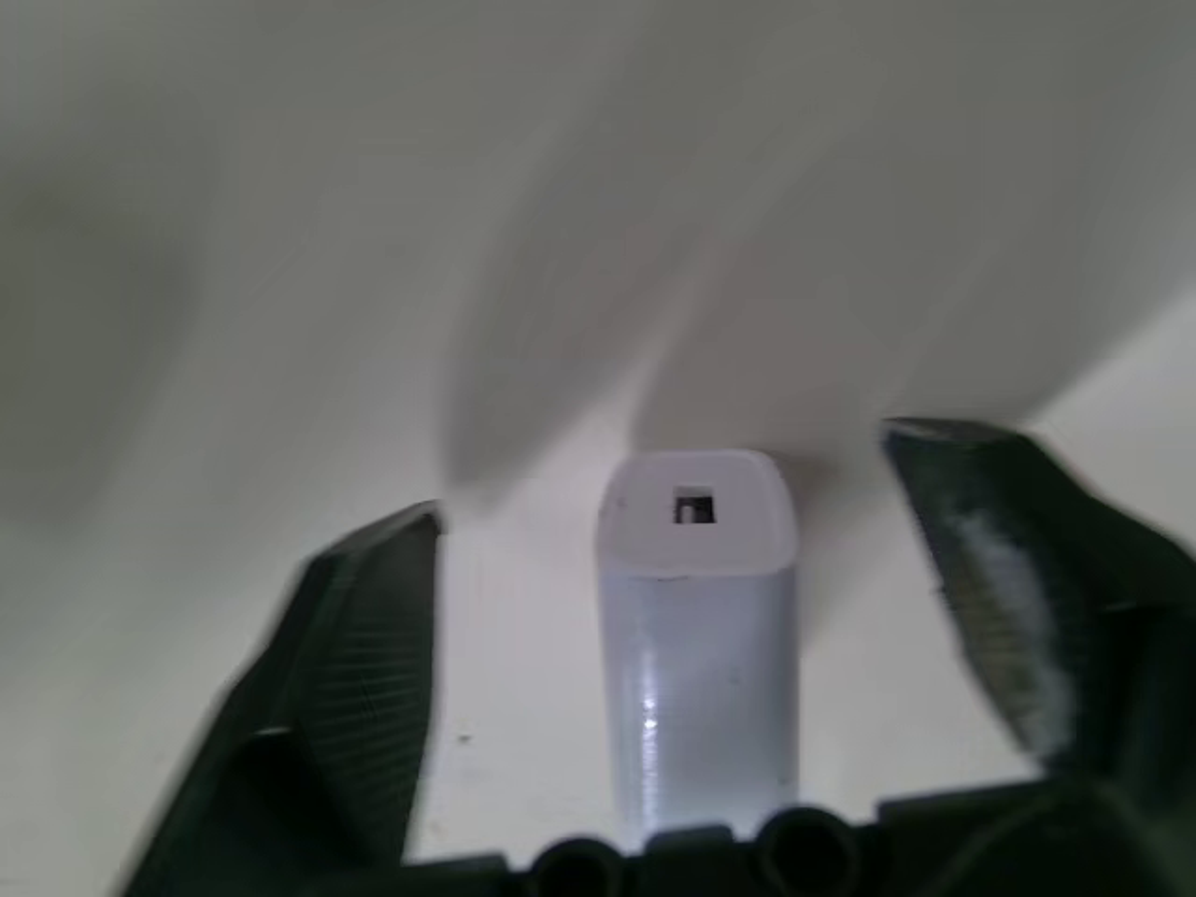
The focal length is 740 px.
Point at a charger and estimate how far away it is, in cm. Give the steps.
Pixel: (696, 619)
Edge pixels: (602, 649), (796, 645)
Span in pixels = sqrt((796 - 602)^2 + (649 - 645)^2) = 194 px
Real span ≈ 2.3 cm
Distance = focal length * real span / span in pixels = 740 * 2.3 / 194 = 8.8 cm
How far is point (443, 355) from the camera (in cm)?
11.0
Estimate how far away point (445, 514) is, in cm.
11.6
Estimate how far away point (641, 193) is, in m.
0.10
